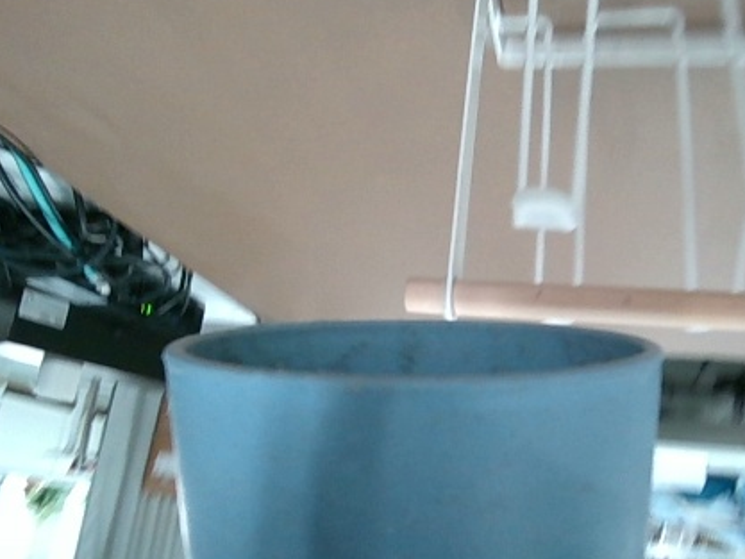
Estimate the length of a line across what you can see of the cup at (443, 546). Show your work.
Physical span ≈ 6.5 cm
Edge pixels: (186, 546), (644, 546)
Span in the image = 644 - 186 = 458 px
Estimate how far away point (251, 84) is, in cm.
43.6
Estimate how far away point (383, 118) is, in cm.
45.9
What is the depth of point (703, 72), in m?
0.381
